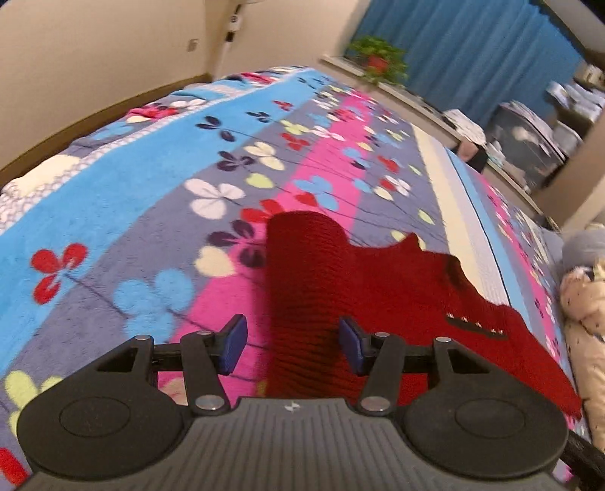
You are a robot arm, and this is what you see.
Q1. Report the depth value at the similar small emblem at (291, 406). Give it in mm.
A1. The depth is 60 mm.

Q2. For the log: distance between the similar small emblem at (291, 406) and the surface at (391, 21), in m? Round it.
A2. Just about 2.53 m.

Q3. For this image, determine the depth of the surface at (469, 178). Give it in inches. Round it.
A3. Approximately 39 in.

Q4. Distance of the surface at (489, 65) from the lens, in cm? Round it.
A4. Maybe 148 cm.

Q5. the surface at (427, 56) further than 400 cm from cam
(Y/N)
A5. N.

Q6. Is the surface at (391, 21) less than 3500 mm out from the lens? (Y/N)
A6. Y.

